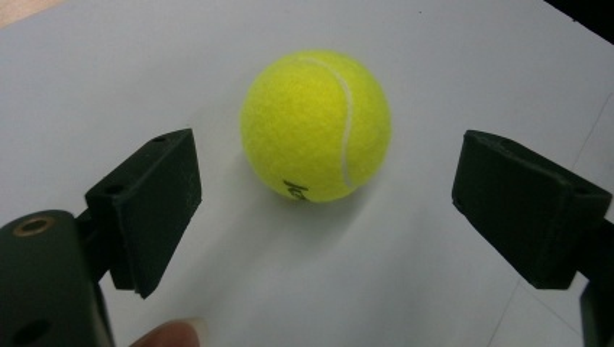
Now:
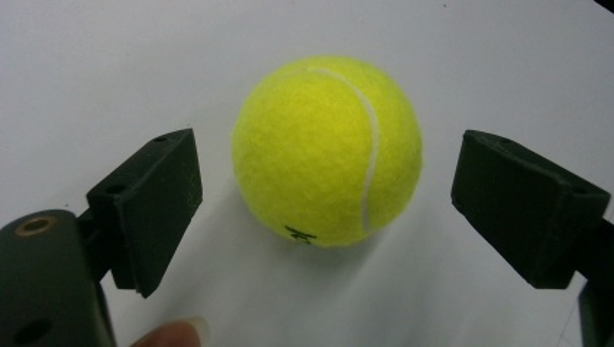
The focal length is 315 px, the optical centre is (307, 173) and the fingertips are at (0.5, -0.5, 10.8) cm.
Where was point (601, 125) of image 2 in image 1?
[556, 113]
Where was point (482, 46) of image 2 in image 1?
[452, 47]
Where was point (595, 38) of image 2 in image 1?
[551, 37]
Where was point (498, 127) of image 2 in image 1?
[467, 118]
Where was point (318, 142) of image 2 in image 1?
[306, 111]
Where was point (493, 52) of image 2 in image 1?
[461, 52]
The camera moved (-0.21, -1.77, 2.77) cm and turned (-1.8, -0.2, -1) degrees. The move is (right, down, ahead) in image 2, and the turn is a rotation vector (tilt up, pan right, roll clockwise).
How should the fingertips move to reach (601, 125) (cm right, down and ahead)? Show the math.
Same point in image 1: (556, 113)
Lens distortion: small
Without the rotation = (556, 113) rotated by (1.8, 0.2, 1) degrees = (560, 107)
Parallax in x = 560 − 601 = -41 px
Pixels from centre = 560 − 307 = 253 px
Depth = (focal length × move right − pixels from centre × move ahead) ÷ parallax = (315 × (-0.21) − 253 × 2.77) ÷ (-41) = (-66.15 − 700.81) ÷ (-41) = -766.96 ÷ (-41) = 18.7 cm
Right of the camera ≈ 17.7 cm
Down from the camera ≈ -2.9 cm
Offset = (right, down, depth) − fingertips = (17.7, -2.9, 18.7) − (0.5, -0.5, 10.8) = (17.2, -2.4, 7.9) cm
Between the fingers? no
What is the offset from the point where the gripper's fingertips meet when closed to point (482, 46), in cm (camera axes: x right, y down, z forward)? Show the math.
Same point in image 1: (452, 47)
Lens distortion: small
Without the rotation = (452, 47) rotated by (1.8, 0.2, 1) degrees = (458, 38)
Parallax in x = 458 − 482 = -24 px
Pixels from centre = 458 − 307 = 151 px
Depth = (focal length × move right − pixels from centre × move ahead) ÷ parallax = (315 × (-0.21) − 151 × 2.77) ÷ (-24) = (-66.15 − 418.27) ÷ (-24) = -484.42 ÷ (-24) = 20.2 cm
Right of the camera ≈ 11.4 cm
Down from the camera ≈ -8.2 cm
Offset = (right, down, depth) − fingertips = (11.4, -8.2, 20.2) − (0.5, -0.5, 10.8) = (10.9, -7.7, 9.4) cm
Between the fingers? no
